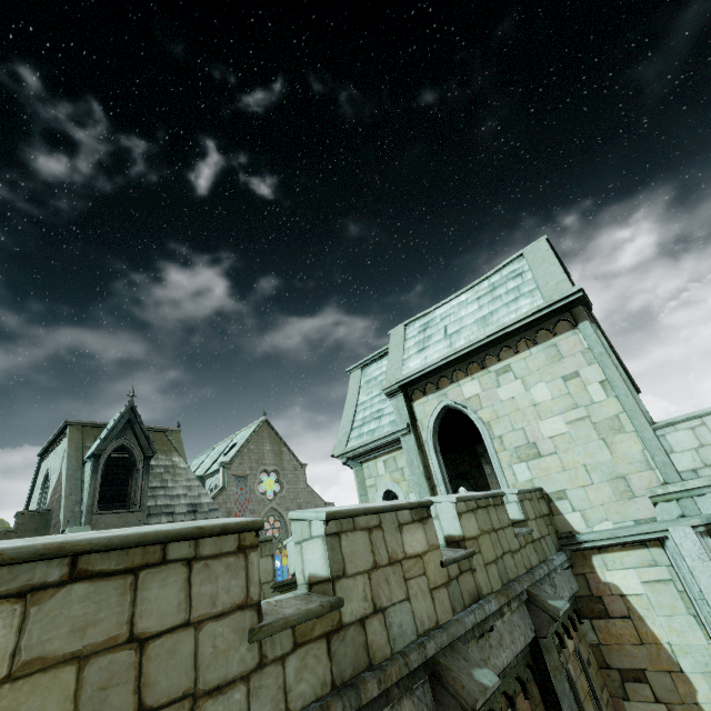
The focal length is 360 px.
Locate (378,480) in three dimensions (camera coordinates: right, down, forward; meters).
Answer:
(0.84, 4.58, 13.04)

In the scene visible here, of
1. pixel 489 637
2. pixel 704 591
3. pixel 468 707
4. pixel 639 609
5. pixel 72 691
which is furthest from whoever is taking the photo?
pixel 639 609

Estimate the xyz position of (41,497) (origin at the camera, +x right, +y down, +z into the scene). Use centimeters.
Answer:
(-1826, 824, 2069)

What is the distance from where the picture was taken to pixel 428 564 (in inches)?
188

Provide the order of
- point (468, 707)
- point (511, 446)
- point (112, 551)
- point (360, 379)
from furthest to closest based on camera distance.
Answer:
point (360, 379), point (511, 446), point (468, 707), point (112, 551)

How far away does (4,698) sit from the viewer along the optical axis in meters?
1.85

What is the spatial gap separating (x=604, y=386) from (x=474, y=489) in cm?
874

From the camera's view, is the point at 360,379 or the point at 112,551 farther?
the point at 360,379

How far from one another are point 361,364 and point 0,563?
15390 millimetres

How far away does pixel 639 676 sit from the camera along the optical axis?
24.6ft

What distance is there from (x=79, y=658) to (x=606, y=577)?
10.2 metres

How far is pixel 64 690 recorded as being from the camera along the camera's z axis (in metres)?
2.01

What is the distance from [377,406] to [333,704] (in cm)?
1174

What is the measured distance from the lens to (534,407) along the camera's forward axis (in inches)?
396

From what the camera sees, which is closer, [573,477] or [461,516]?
[461,516]

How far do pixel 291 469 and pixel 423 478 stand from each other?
121ft

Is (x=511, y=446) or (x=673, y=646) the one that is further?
(x=511, y=446)

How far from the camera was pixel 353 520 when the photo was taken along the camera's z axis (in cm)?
414

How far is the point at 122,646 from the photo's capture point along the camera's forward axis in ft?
7.45

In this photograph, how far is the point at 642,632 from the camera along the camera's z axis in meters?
7.61

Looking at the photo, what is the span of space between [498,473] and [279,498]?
37073mm

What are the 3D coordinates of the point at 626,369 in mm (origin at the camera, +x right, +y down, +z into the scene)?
(10267, 527, 13492)

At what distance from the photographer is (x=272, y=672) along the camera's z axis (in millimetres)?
2818
